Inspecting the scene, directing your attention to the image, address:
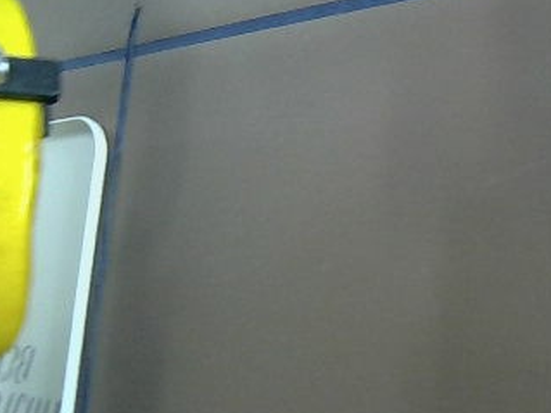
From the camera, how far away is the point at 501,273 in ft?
1.35

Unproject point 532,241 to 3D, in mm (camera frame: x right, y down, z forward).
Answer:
(133, 18, 404)

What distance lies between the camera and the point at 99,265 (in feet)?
2.09

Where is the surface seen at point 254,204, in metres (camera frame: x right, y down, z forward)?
(-0.013, -0.001, 0.540)

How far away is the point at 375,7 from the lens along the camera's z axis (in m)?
0.49

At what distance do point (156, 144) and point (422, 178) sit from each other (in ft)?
0.78

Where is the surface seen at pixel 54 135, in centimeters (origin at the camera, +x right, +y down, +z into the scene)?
(-18.4, -6.1, 70.0)

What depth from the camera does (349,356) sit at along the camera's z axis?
0.47 meters

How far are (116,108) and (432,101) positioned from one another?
0.29 m

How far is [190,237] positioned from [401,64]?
19.9cm

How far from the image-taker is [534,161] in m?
0.41

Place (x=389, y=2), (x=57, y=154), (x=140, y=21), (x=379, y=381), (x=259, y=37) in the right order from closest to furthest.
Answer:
1. (x=379, y=381)
2. (x=389, y=2)
3. (x=259, y=37)
4. (x=140, y=21)
5. (x=57, y=154)

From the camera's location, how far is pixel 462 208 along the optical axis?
0.43 metres

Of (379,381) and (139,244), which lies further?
(139,244)

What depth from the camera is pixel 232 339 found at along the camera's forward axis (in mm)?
535

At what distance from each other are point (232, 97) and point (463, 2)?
188 millimetres

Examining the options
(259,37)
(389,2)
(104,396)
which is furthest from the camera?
(104,396)

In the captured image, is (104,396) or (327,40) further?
(104,396)

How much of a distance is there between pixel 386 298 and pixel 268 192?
0.12 meters

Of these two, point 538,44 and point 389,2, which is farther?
point 389,2

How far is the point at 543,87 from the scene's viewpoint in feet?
1.35

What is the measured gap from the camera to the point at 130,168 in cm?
63.1

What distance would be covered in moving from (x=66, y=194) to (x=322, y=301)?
0.28m
